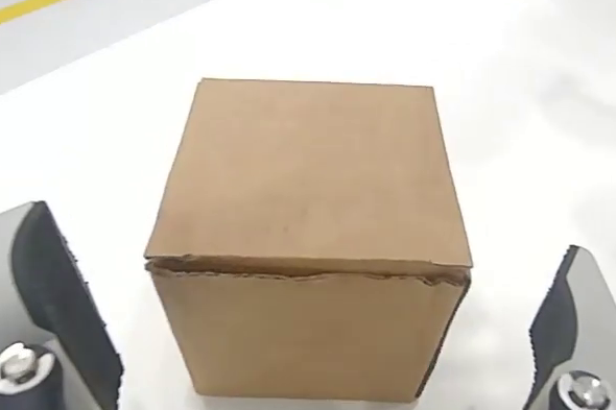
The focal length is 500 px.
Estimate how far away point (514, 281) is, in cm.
21.8
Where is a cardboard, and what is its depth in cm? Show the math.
Location: (306, 252)
Endpoints: (151, 234), (468, 246)
Apparent span = sqrt((468 - 151)**2 + (246 - 234)**2) = 317 px
Real span ~ 8.0 cm
Distance from the camera = focal length * real span / apparent span = 500 * 8.0 / 317 = 12.6 cm
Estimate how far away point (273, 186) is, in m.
0.138
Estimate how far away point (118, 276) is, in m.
0.217
